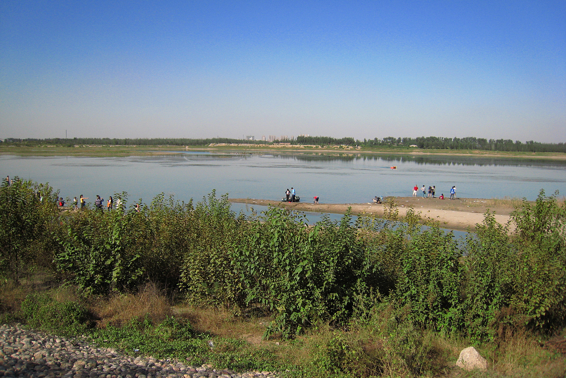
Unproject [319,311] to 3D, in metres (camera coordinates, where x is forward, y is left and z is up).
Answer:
(9.05, -0.89, -2.97)

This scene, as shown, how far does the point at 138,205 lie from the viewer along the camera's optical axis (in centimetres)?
1599

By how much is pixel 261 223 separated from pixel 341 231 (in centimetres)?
237

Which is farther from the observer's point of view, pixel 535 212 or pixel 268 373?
pixel 535 212

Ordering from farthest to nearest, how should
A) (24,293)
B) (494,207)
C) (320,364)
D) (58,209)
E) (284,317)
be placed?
(494,207)
(58,209)
(24,293)
(284,317)
(320,364)

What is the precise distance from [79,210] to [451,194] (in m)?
40.4

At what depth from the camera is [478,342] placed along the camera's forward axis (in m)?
8.84

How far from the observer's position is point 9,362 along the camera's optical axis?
276 inches

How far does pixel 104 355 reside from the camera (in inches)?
306

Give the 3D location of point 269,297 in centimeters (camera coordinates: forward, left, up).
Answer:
(962, 35, -281)

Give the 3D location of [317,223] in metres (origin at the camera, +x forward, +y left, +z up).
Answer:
(10.45, -0.96, -0.97)

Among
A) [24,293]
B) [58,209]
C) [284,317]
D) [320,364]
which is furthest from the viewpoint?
[58,209]

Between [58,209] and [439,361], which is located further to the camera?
[58,209]

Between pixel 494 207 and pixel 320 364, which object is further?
pixel 494 207

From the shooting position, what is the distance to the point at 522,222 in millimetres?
10258

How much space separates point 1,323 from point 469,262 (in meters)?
11.6

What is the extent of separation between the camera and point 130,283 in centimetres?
1160

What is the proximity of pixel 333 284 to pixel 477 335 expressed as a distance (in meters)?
3.63

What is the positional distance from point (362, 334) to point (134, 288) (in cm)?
719

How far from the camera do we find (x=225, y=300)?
10.9 meters

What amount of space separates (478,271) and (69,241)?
464 inches

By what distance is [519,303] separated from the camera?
8.49 meters

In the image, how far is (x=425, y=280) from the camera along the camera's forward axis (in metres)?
9.61
